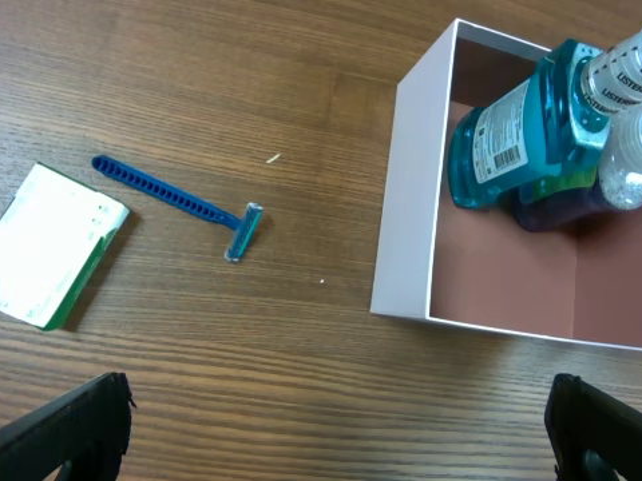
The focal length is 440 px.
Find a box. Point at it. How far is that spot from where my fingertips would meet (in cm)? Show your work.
Where the fingertips would meet: pixel (335, 395), depth ~ 9.5 cm
Box: pixel (28, 271), depth ~ 25.2 cm
Ahead = object depth - fingertip depth = 25.2 - 9.5 = 15.7 cm
Right of the fingertips ~ -18.1 cm
Down from the fingertips ~ -1.6 cm
Distance = sqrt(ahead**2 + right**2 + down**2) = sqrt(15.7**2 + (-18.1)**2 + (-1.6)**2) = 24.0 cm
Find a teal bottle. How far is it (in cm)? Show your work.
Pixel: (531, 138)
Edges: (532, 75), (597, 162)
Span in pixels = sqrt((597 - 532)**2 + (162 - 75)**2) = 109 px
Physical span ~ 6.4 cm
Depth = focal length * physical span / span in pixels = 440 * 6.4 / 109 = 25.8 cm
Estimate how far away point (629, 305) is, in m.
0.326
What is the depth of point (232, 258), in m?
0.302
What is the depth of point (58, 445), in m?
0.072
